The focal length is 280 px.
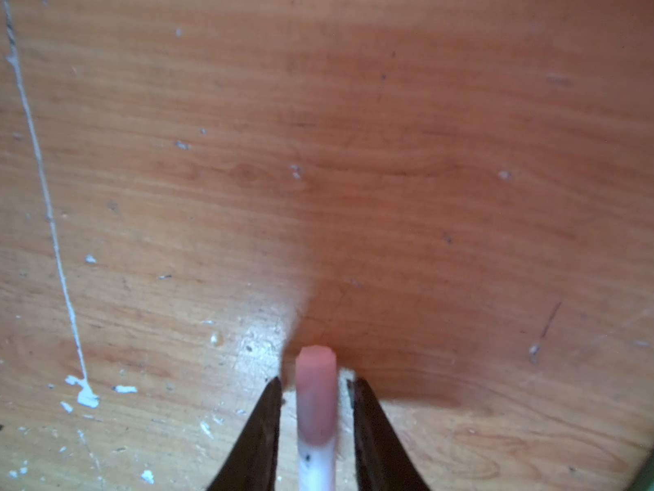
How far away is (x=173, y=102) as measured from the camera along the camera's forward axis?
8.1 centimetres

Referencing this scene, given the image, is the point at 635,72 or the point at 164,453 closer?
the point at 635,72

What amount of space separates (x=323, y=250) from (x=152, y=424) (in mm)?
105

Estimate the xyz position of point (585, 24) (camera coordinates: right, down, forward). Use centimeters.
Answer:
(6.1, -4.9, 6.6)

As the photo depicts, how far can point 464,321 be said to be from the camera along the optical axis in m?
0.088

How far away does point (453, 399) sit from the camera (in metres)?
0.095

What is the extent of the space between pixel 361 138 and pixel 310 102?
0.057 ft

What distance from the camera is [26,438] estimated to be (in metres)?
0.128

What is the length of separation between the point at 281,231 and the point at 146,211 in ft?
0.157

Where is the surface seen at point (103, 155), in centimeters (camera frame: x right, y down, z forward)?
(-7.5, -2.8, 8.8)

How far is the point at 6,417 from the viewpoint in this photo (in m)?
0.127

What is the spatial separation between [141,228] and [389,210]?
84 millimetres

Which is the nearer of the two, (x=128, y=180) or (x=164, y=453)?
(x=128, y=180)

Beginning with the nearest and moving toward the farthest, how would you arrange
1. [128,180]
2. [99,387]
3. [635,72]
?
[635,72] → [128,180] → [99,387]

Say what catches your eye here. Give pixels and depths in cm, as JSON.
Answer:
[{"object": "pink cap", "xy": [316, 408], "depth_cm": 8.9}]

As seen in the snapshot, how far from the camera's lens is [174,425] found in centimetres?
11.4

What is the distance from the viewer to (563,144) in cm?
7.3

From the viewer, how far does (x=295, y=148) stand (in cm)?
8.1
